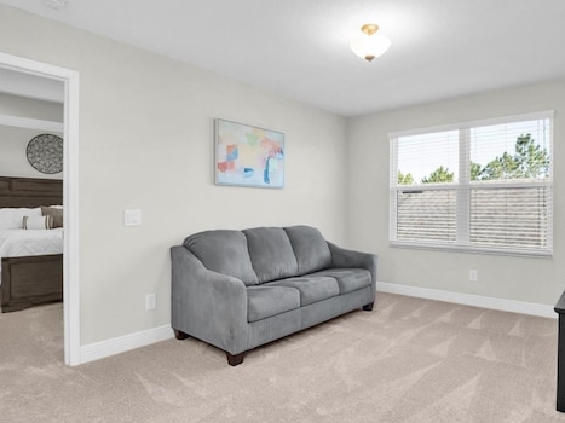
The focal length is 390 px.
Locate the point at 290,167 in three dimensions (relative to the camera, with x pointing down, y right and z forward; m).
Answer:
(-0.53, 0.11, 4.69)

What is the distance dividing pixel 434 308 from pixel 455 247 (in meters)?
0.79

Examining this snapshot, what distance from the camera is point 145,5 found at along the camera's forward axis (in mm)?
2567

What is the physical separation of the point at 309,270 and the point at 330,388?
1.86 metres

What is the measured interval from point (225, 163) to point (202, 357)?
5.93 feet

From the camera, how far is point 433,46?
10.0 ft

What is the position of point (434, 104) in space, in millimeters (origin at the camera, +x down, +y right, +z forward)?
(-1297, 1851, 4636)

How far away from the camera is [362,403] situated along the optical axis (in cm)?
225

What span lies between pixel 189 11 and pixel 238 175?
5.58 feet

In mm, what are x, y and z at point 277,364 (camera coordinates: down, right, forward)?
(1101, -30, 2830)

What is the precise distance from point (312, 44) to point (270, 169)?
1580mm

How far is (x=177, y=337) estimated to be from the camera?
3.41 meters

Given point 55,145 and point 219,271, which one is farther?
point 55,145

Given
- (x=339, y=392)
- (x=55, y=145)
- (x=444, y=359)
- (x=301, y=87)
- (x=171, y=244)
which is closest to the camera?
(x=339, y=392)

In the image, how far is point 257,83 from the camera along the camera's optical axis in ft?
13.6

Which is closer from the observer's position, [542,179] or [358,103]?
[542,179]

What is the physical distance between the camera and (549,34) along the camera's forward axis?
9.18 ft

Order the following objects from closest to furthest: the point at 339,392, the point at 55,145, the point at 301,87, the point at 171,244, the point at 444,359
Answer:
the point at 339,392
the point at 444,359
the point at 171,244
the point at 301,87
the point at 55,145

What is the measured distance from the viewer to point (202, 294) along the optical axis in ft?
10.1

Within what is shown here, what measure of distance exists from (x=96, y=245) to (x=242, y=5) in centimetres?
201

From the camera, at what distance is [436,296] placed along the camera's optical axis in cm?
463

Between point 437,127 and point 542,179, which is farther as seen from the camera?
point 437,127

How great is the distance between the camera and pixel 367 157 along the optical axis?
17.5 feet
